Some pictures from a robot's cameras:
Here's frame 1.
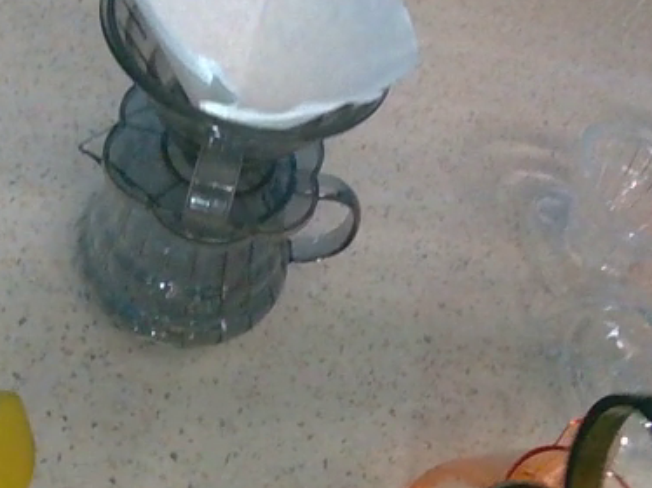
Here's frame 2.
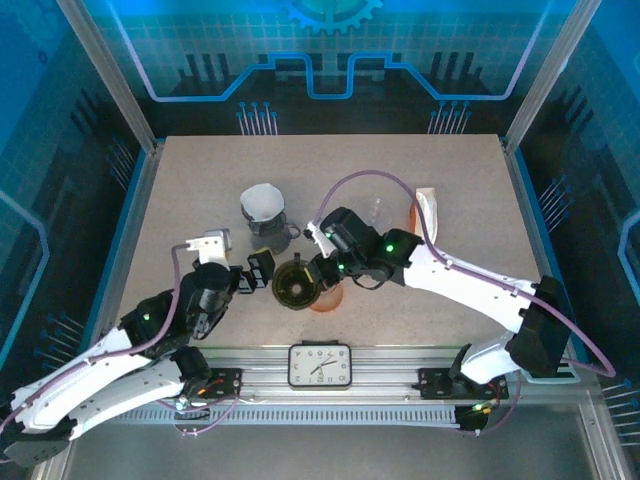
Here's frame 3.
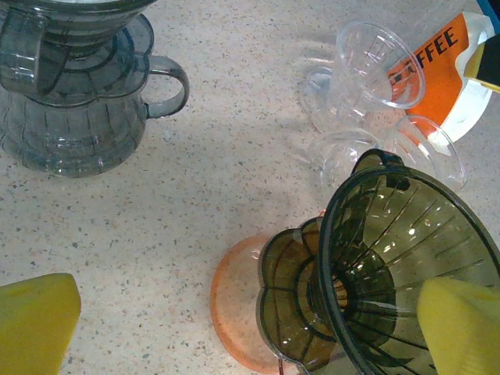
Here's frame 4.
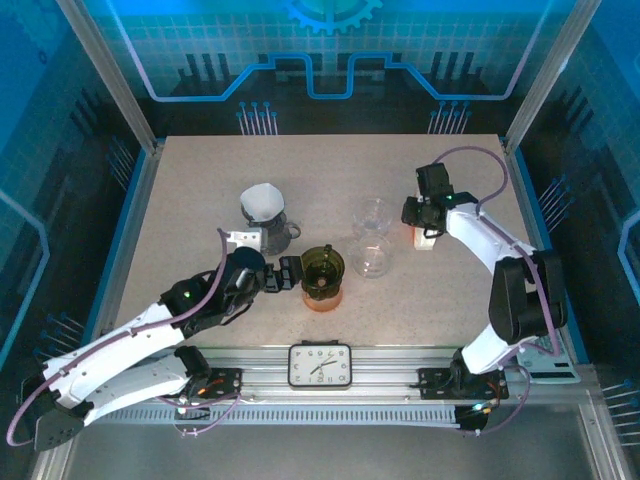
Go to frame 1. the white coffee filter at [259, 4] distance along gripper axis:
21.1 cm
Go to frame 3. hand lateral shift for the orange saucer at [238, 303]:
0.7 cm left
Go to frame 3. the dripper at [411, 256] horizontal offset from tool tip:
9.1 cm right
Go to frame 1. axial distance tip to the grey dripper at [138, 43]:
14.1 cm
